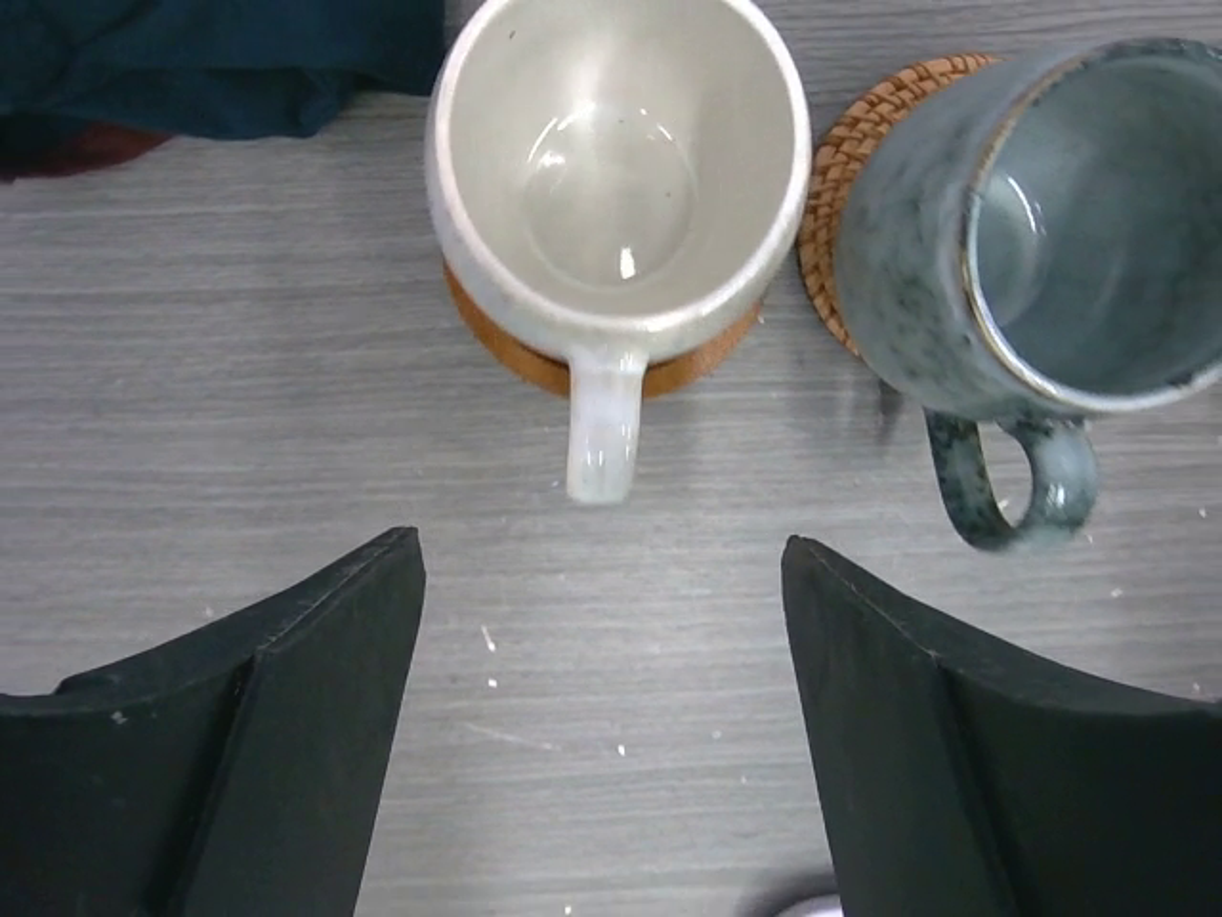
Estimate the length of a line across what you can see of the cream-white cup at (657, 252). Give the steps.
Real size ≈ 7.5 cm
Endpoints: (443, 252), (785, 252)
Size in pixels = 785 - 443 = 342 px
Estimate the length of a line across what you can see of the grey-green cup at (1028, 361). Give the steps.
Real size ≈ 11.5 cm
Endpoints: (1028, 56), (1028, 545)
Size in pixels = 545 - 56 = 489 px
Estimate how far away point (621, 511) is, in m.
0.267
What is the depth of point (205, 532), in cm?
26.2
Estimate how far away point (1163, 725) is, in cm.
4.7
